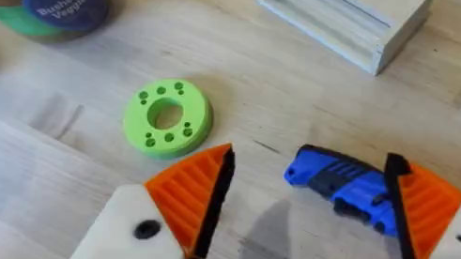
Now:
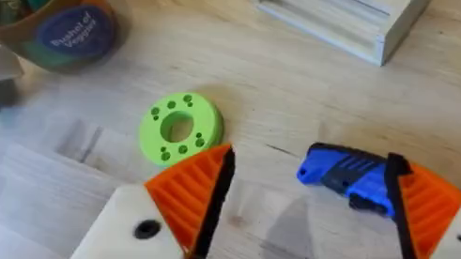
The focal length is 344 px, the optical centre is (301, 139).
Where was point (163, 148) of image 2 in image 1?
[148, 134]
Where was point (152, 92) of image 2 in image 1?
[141, 75]
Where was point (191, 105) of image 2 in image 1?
[181, 93]
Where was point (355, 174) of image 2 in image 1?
[342, 179]
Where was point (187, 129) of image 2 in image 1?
[175, 118]
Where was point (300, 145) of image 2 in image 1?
[289, 145]
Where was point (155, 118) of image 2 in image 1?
[142, 103]
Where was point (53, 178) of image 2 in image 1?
[25, 154]
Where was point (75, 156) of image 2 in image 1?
[52, 132]
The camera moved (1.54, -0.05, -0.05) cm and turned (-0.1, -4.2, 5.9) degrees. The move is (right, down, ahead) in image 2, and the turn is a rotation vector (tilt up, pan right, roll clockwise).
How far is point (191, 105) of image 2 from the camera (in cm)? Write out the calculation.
Match in image 1: (181, 93)
Lens distortion: small
Without the rotation = (181, 93) rotated by (0.1, 4.2, -5.9) degrees = (205, 104)
Parallax in x = 205 - 191 = 14 px
Pixels from centre = 205 - 301 = -96 px
Depth = (focal length * move right - pixels from centre * move ahead) / parallax = (344 * 1.54 - (-96) * (-0.05)) / 14 = (529.76 - 4.8) / 14 = 524.96 / 14 = 37.5 cm
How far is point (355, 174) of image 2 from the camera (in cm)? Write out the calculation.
Match in image 1: (342, 179)
Lens distortion: small
Without the rotation = (342, 179) rotated by (0.1, 4.2, -5.9) degrees = (372, 173)
Parallax in x = 372 - 355 = 17 px
Pixels from centre = 372 - 301 = 71 px
Depth = (focal length * move right - pixels from centre * move ahead) / parallax = (344 * 1.54 - 71 * (-0.05)) / 17 = (529.76 - (-3.55)) / 17 = 533.31 / 17 = 31.4 cm
